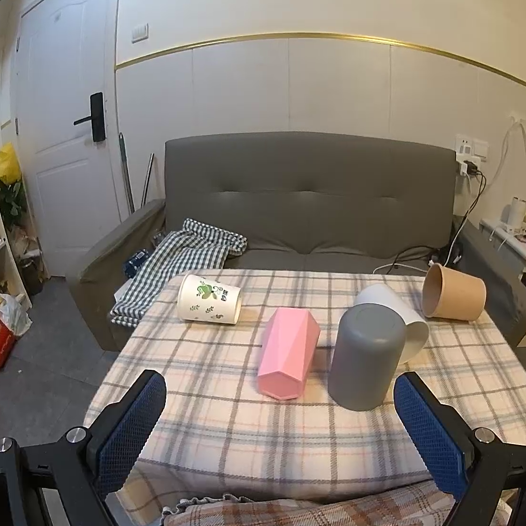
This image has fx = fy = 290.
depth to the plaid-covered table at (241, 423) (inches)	11.2
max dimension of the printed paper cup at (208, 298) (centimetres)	8.6
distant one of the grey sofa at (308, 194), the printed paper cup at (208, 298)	grey sofa
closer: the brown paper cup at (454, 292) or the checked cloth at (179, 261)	brown paper cup
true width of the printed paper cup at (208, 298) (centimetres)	6.0
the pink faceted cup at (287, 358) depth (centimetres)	29.6
